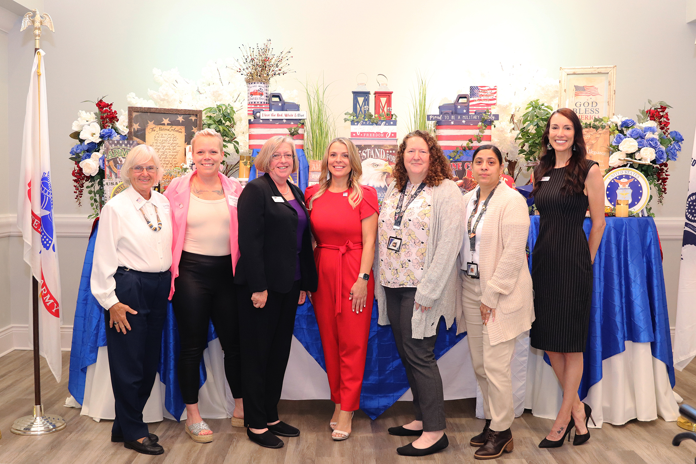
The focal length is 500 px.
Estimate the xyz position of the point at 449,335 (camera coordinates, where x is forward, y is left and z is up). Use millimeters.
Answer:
(3061, -616, -632)

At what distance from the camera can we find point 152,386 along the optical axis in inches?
106

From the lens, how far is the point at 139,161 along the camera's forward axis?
2.52 m

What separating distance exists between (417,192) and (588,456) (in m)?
1.62

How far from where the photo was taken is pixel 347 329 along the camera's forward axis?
8.91ft

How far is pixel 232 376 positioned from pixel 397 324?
98 cm

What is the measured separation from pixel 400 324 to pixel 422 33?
2842mm

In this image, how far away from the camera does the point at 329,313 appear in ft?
9.04

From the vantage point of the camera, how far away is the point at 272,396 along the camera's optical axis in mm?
2758

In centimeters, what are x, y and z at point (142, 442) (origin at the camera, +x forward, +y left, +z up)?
(262, 107, -110)

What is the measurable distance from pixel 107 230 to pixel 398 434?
1.89 meters

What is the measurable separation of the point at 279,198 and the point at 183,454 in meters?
1.42

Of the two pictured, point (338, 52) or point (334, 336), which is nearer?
point (334, 336)

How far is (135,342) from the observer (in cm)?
252

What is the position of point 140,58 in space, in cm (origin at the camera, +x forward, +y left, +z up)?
(439, 181, 152)

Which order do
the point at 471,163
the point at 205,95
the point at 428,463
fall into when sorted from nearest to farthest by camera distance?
the point at 428,463, the point at 471,163, the point at 205,95

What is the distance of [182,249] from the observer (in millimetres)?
2648

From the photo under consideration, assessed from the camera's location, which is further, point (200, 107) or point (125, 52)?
point (125, 52)

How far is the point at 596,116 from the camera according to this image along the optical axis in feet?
11.9

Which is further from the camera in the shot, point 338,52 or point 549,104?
point 338,52

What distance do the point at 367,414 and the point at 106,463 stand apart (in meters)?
1.41

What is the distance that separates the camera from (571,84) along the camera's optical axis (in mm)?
3672

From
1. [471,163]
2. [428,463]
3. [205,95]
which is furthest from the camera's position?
[205,95]
